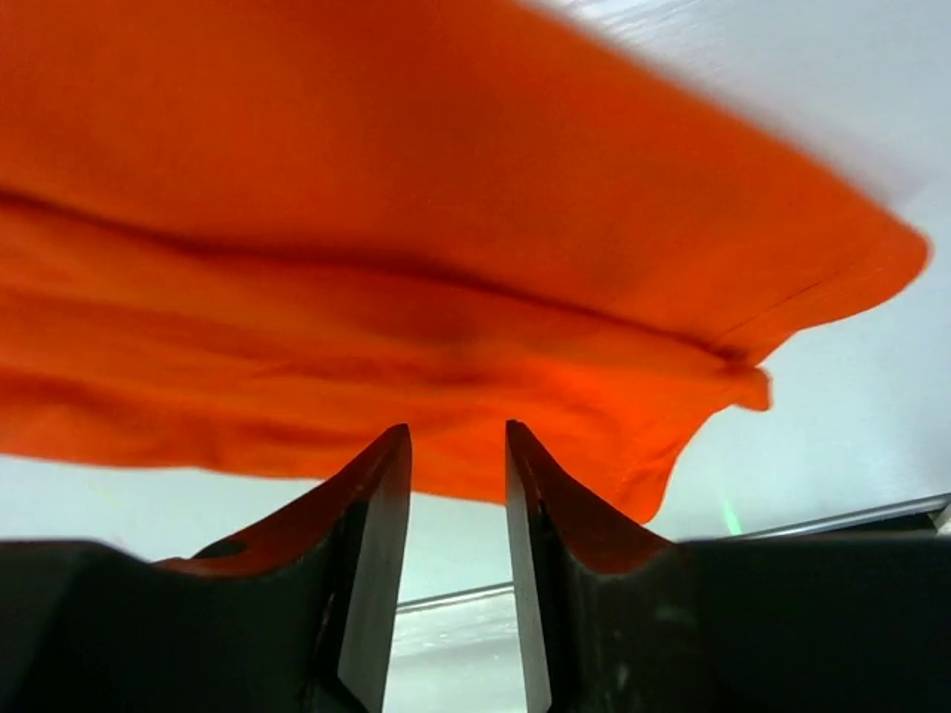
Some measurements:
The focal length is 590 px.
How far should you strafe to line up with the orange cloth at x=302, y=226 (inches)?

1.4 in to the left

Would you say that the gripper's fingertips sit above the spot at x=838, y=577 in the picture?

Yes

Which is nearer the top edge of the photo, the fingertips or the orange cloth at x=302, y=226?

The orange cloth at x=302, y=226

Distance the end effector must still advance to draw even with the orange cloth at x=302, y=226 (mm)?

About 30 mm

